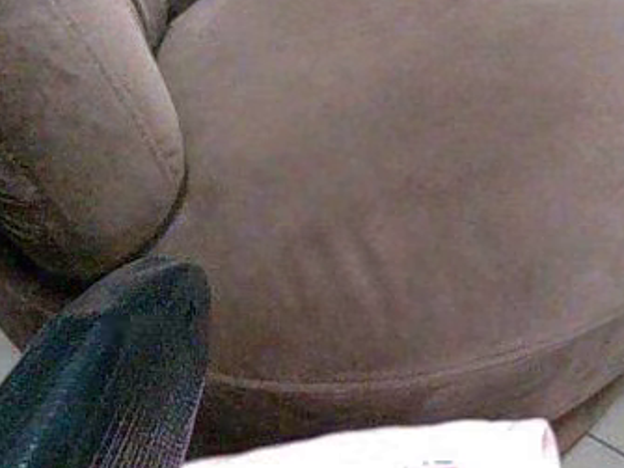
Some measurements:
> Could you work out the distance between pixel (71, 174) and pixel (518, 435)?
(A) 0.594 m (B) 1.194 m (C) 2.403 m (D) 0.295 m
(D)
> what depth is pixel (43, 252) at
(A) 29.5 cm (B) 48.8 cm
(B)
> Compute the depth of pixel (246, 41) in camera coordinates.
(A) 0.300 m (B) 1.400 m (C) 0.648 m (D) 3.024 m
(C)
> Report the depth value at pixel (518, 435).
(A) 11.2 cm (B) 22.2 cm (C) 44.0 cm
(C)
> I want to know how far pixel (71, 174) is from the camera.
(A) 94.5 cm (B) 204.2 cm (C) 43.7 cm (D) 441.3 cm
(C)
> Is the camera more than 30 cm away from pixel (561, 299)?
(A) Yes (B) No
(A)
